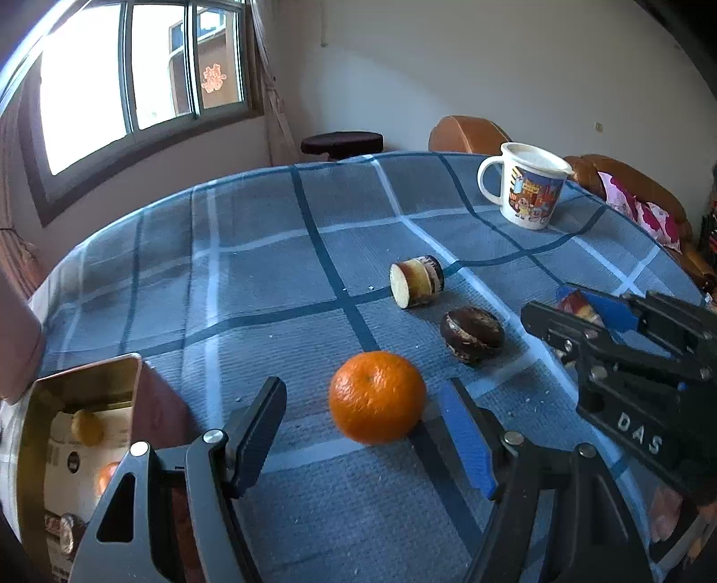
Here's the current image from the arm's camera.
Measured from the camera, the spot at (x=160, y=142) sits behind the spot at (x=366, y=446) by 77.1 centimetres.
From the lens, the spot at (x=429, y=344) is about 17.7 centimetres away.
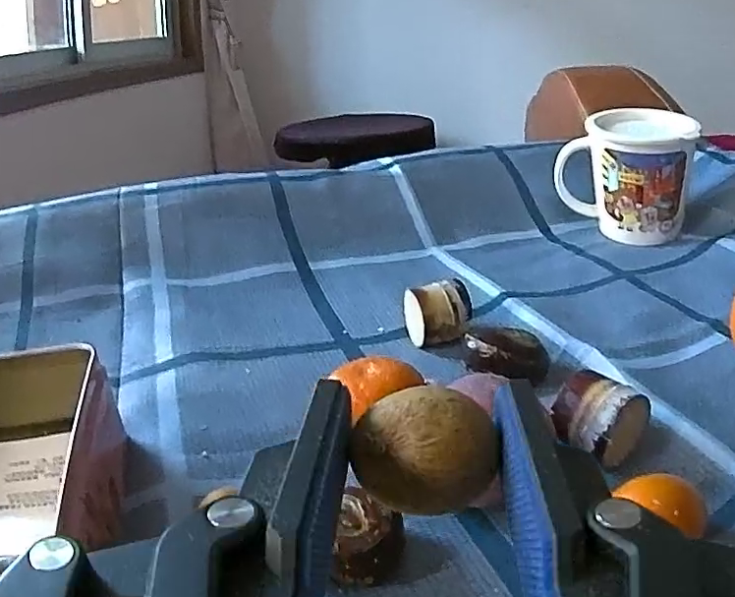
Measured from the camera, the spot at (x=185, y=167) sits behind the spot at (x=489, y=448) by 218.4 centimetres.
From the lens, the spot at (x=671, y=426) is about 23.9 centimetres away.
